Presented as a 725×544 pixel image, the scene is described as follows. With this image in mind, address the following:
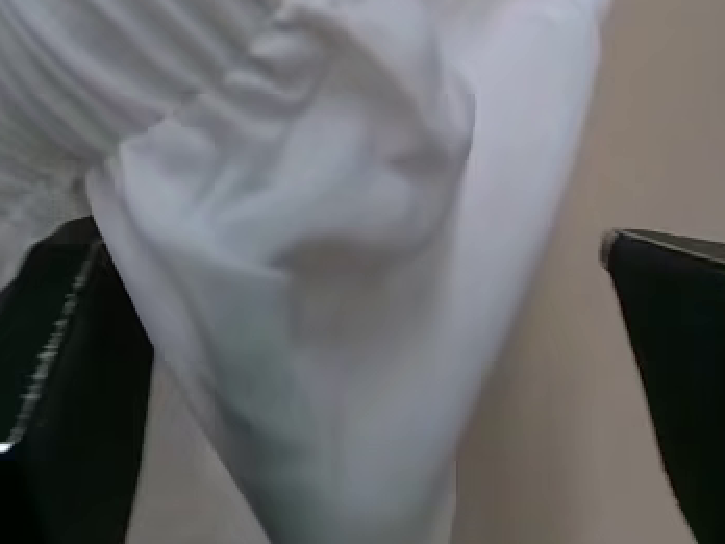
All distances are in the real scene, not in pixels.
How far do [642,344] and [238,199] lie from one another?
0.049m

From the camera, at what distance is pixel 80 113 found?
0.070 m

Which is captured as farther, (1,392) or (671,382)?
(671,382)

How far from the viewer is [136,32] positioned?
66 millimetres

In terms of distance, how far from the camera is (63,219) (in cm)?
7.8

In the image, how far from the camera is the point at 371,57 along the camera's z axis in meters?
0.071

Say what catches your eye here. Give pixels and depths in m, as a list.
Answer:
- shorts [348, 238]: 0.074 m

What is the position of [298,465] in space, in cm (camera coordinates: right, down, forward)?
(-0.6, 1.8, 7.7)

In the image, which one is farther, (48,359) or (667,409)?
(667,409)

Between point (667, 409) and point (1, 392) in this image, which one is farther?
point (667, 409)

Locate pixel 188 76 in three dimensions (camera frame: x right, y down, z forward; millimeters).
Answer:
(-15, -17, 69)

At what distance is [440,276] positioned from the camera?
0.322 ft

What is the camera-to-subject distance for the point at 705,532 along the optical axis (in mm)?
82

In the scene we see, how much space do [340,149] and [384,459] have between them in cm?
3.2

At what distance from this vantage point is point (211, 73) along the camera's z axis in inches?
2.73

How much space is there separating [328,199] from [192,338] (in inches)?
0.66

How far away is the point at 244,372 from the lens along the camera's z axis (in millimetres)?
73
